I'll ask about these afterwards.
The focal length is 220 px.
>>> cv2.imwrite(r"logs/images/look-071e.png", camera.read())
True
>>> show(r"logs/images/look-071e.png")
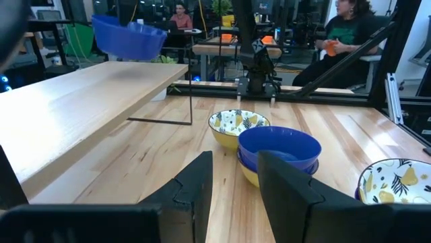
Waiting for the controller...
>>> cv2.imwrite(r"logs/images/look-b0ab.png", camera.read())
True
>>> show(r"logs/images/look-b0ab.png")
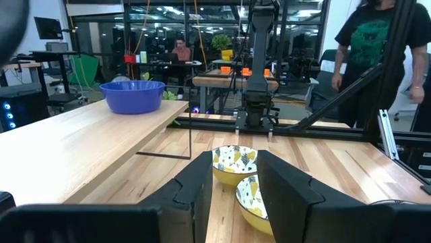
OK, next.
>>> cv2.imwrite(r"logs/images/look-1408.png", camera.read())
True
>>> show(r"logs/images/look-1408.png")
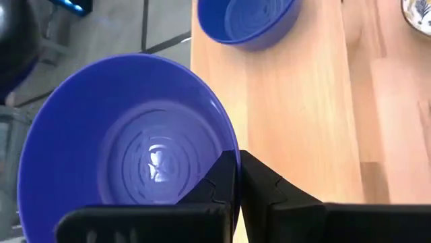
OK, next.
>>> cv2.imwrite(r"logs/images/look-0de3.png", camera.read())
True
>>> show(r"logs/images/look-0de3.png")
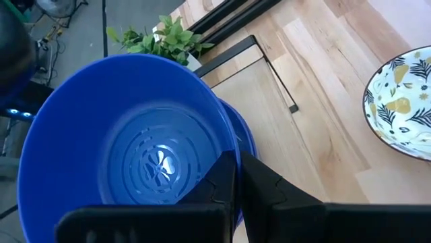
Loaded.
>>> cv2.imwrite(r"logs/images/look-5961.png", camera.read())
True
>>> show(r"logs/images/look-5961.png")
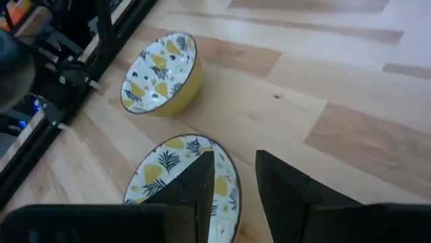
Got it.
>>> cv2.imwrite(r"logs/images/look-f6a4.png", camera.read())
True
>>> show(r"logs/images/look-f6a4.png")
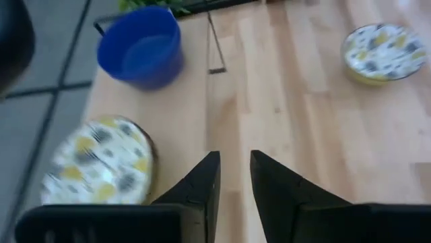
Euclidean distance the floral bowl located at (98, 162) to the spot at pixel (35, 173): 74.5 in.
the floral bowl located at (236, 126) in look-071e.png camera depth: 19.2 in.
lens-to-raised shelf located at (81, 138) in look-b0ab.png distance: 11.4 in.
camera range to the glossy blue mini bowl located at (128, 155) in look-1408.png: 5.7 in.
